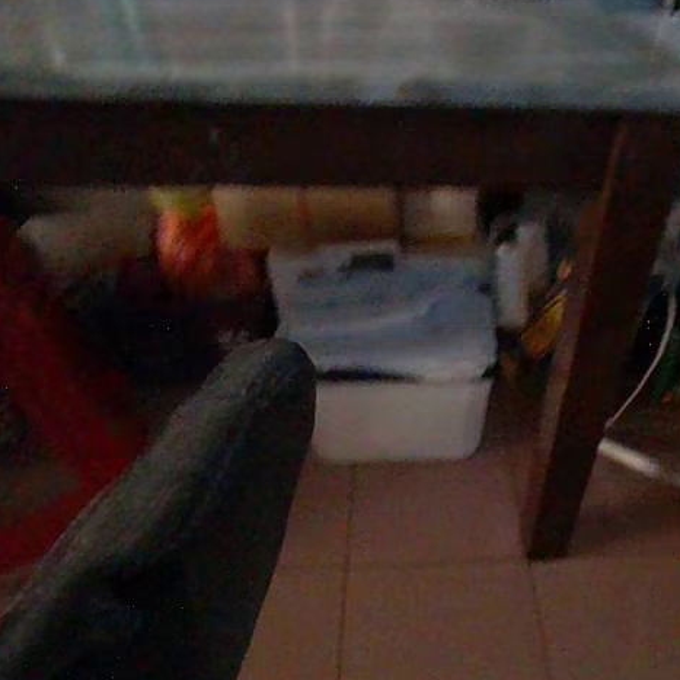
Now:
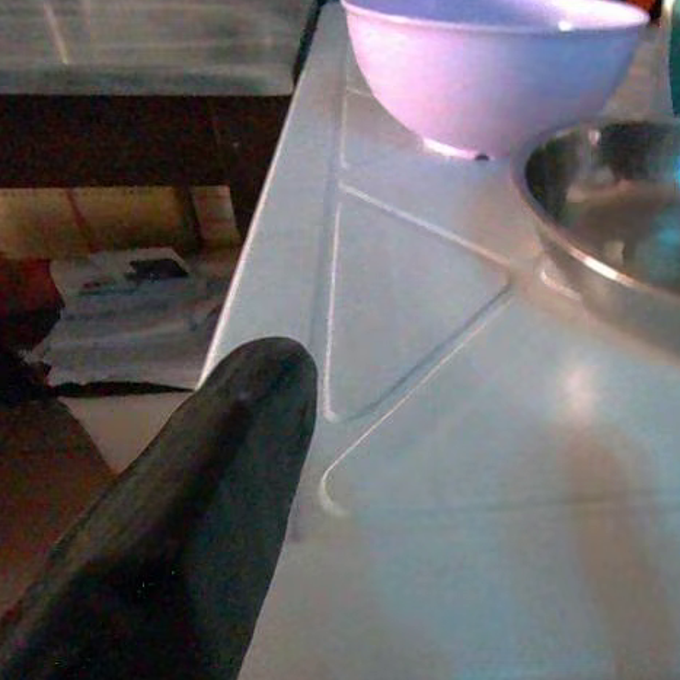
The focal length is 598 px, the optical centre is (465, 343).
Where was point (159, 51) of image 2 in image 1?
[575, 59]
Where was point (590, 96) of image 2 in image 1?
out of view
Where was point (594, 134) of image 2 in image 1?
out of view
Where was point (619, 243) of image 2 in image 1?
out of view
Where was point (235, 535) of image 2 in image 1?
on the gripper
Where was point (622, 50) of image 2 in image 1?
out of view
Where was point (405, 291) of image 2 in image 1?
out of view
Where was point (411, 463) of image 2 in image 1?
out of view
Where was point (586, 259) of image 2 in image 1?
out of view
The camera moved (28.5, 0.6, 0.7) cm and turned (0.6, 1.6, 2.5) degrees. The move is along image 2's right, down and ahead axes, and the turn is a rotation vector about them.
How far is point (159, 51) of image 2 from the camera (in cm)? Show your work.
Match in image 1: (575, 59)
Lens distortion: small
Corrected for the turn = (575, 59) rotated by (-0.6, -1.6, -2.5) degrees = (545, 64)
Shift in x = 545 − 159 = 386 px
Pixels from centre = 545 − 465 = 80 px
Depth = (focal length × move right − pixels from centre × move ahead) / shift = (598 × 28.5 − 80 × 0.7) / 386 = (17043 − 56) / 386 = 16987 / 386 = 44.0 cm
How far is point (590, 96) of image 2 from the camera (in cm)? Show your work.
Match in image 1: out of view, so can't triangulate
Depth ≈ 24.9 cm
